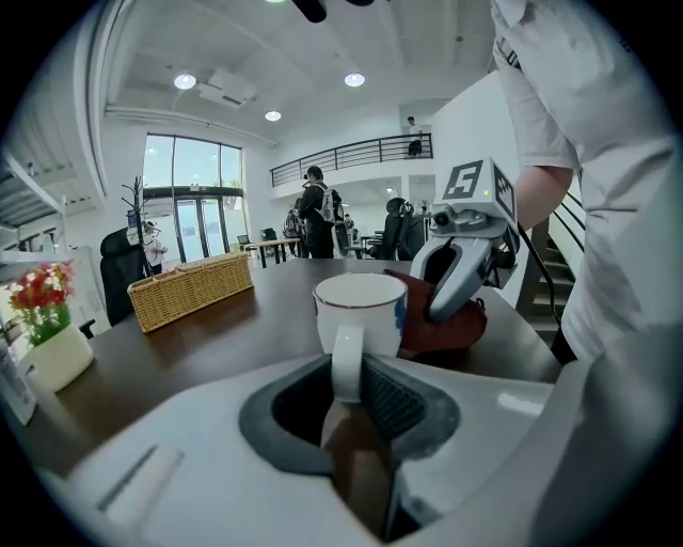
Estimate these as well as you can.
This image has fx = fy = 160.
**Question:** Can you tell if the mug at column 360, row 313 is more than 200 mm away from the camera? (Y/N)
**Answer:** N

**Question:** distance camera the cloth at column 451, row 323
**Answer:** 143 mm

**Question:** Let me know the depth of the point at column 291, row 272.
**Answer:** 561 mm

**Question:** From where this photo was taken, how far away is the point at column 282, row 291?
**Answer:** 393 mm

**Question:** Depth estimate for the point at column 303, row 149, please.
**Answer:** 4954 mm

